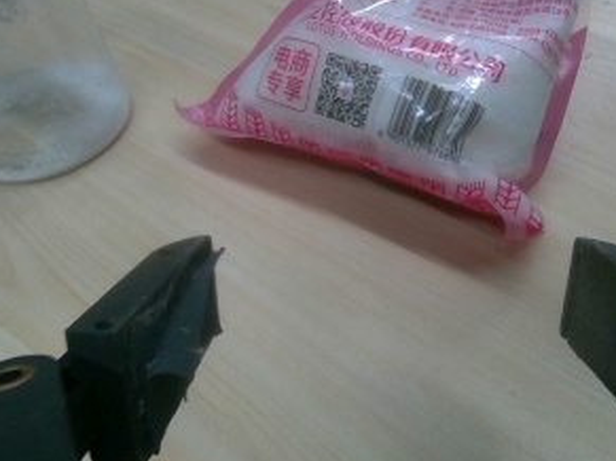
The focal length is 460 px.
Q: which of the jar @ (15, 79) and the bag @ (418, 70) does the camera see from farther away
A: the jar
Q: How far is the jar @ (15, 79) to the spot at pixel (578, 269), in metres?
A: 0.214 metres
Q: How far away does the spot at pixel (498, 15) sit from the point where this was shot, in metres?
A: 0.158 metres
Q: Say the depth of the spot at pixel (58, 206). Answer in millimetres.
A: 202 millimetres
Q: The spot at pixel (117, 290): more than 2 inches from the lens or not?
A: yes
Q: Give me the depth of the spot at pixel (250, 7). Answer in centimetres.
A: 28.3 centimetres
